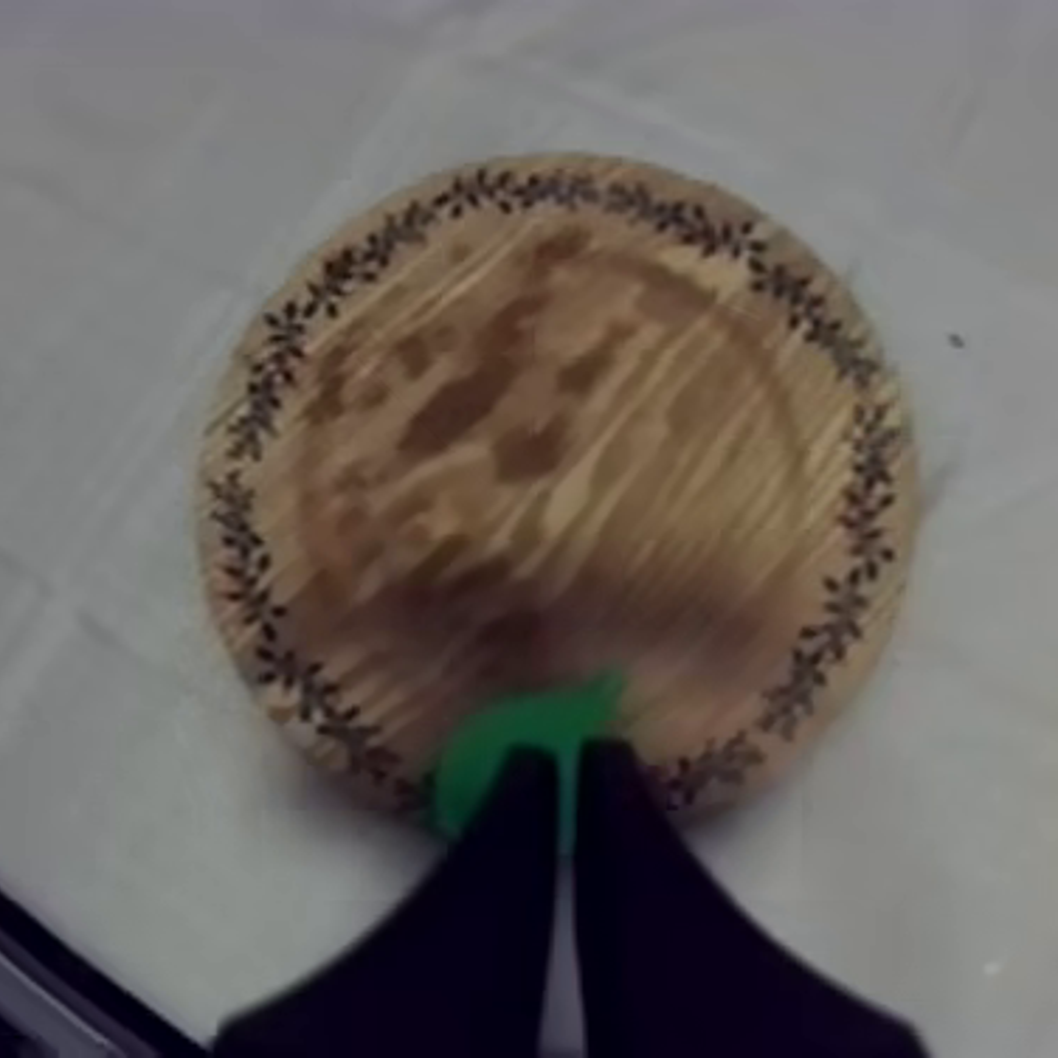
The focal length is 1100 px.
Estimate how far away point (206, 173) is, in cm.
49.2
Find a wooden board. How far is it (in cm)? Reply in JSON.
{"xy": [561, 468], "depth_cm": 45.5}
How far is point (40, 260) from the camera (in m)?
0.48
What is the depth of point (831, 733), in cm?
43.2
